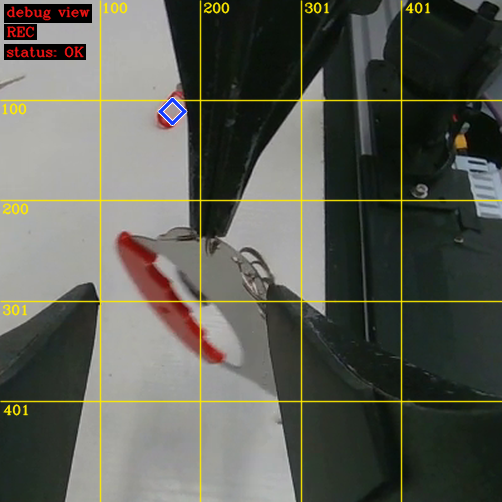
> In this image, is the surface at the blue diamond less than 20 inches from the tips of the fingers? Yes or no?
yes
